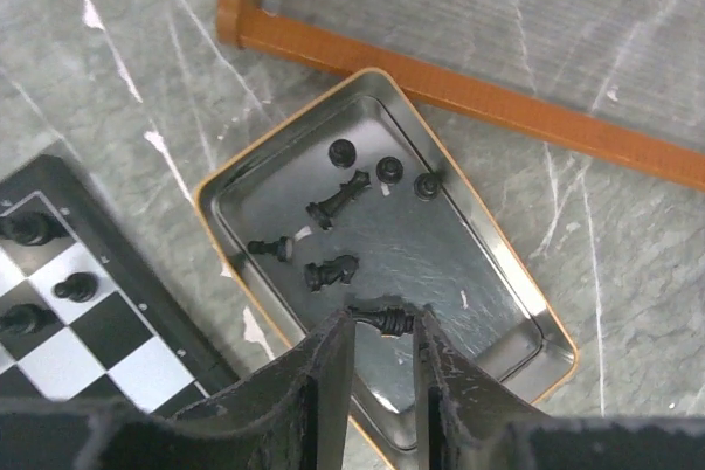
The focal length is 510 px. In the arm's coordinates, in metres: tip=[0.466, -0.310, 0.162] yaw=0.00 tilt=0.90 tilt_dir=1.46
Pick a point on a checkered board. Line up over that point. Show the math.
Checkered board: at (121, 346)
Going straight down, the gripper lands at: (358, 287)
Offset right in the image ~ -0.127 m
Offset up in the image ~ -0.032 m
Image right, in the arm's axes = (cos(yaw), sin(yaw)) = (cos(0.00), sin(0.00)) = (1.000, 0.000)
Image up, in the arm's axes = (-sin(yaw), cos(yaw)) = (0.000, 1.000)
Move = offset right * image right + offset up * image up = -0.127 * (1.000, 0.000) + (-0.032) * (0.000, 1.000) = (-0.127, -0.032) m
Goal = tip + move = (0.466, -0.310) + (-0.127, -0.032) = (0.339, -0.342) m
Length of the move = sqrt((-0.127)**2 + (-0.032)**2) = 0.131 m
Lined up before the move (within 0.02 m)? 0.131 >= 0.02, so no
